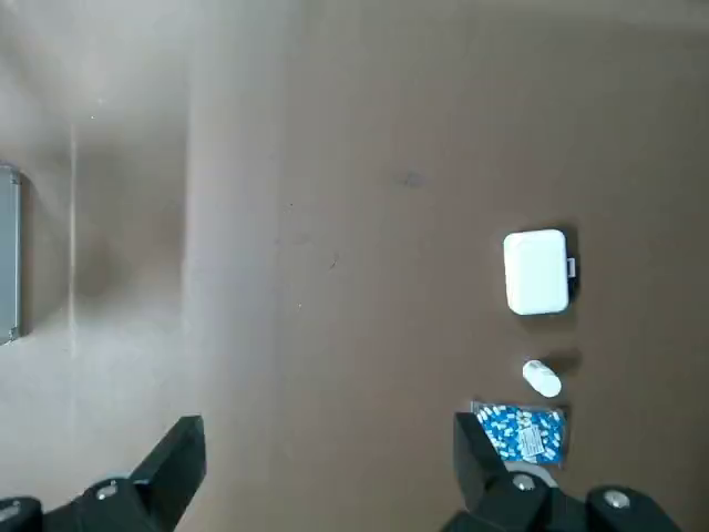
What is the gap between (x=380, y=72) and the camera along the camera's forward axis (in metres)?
0.566

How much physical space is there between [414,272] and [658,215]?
0.336 metres

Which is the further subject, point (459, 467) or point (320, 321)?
point (320, 321)

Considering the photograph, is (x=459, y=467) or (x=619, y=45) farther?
(x=619, y=45)

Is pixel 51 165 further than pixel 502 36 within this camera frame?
Yes

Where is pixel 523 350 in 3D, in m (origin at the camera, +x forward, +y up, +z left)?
(0.599, -0.116, -0.235)

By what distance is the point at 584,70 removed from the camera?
1.828 ft

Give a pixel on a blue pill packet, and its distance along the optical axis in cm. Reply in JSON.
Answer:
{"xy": [521, 432], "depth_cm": 60.0}

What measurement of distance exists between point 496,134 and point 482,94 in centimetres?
5.6

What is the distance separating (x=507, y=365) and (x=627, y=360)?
16.7 centimetres

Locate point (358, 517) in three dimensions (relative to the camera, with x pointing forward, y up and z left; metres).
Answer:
(0.635, -0.371, -0.004)

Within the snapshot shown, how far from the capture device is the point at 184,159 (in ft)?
1.929

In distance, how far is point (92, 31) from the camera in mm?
574

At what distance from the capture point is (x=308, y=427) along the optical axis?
62.3cm

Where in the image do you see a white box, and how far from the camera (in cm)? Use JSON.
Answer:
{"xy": [536, 273], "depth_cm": 54.9}

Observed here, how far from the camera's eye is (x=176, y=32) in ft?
1.871

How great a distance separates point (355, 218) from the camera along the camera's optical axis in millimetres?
588

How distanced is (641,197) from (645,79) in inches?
6.04

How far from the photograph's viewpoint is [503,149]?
571 millimetres
